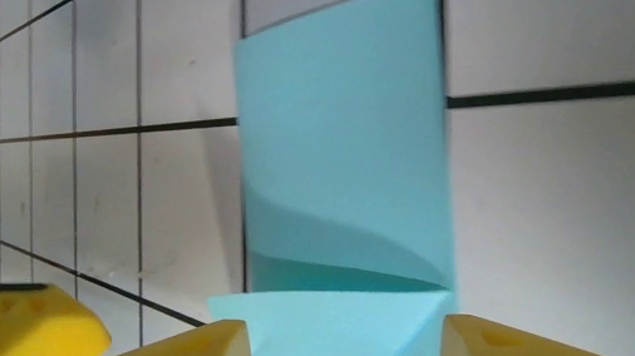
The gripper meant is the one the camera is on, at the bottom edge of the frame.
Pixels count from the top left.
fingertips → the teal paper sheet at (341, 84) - 11cm.
